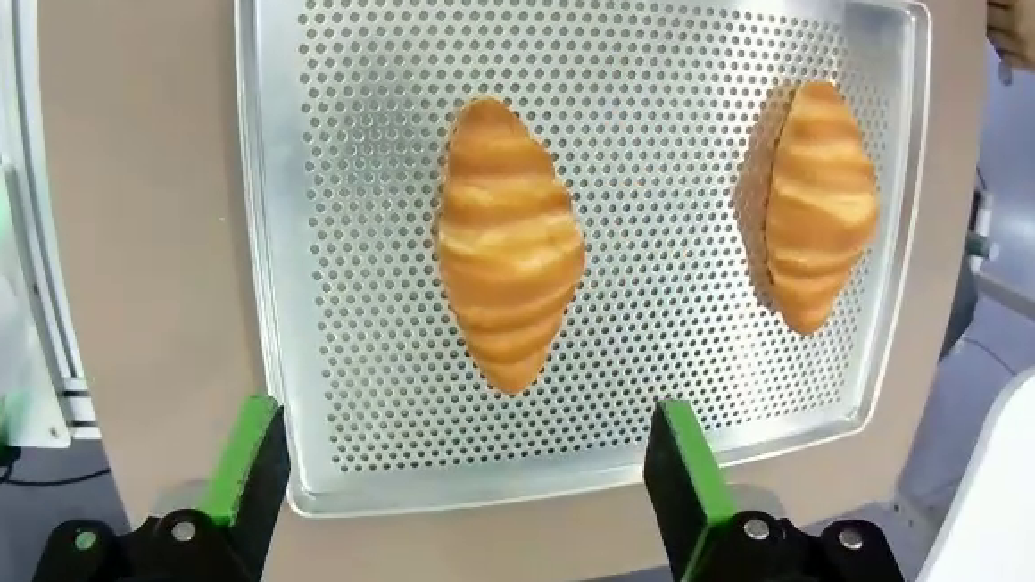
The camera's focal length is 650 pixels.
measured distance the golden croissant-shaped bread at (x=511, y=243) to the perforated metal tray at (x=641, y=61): 4.7 in
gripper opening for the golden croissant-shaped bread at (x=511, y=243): 2.5 in
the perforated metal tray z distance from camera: 12.3 in
